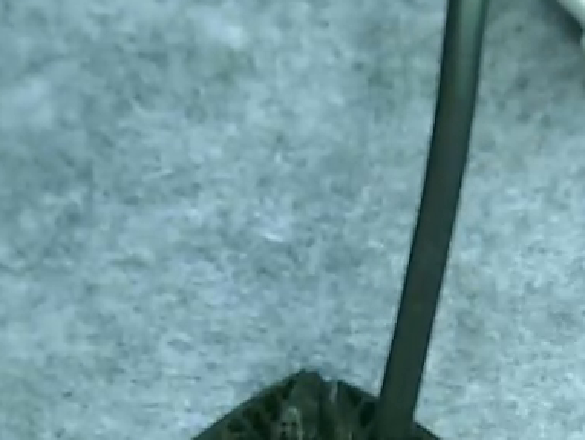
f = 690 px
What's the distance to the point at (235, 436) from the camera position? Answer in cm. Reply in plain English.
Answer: The estimated depth of the point at (235, 436) from the camera is 10cm.
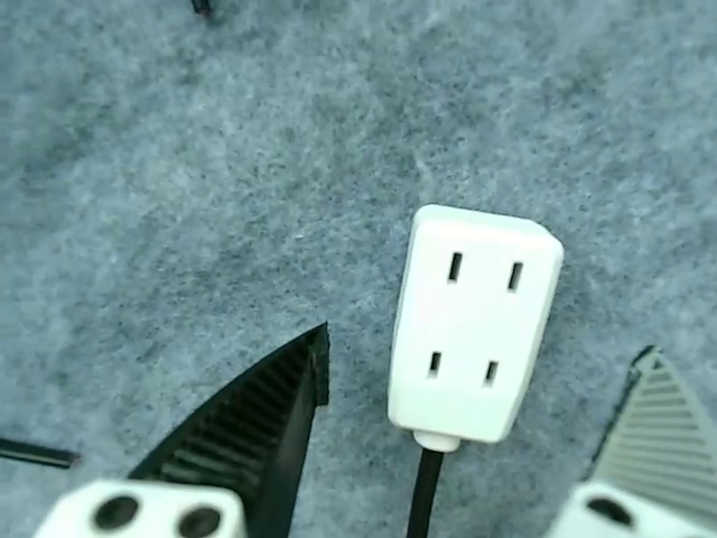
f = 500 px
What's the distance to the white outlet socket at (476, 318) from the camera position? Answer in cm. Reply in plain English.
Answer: The estimated depth of the white outlet socket at (476, 318) from the camera is 11cm.
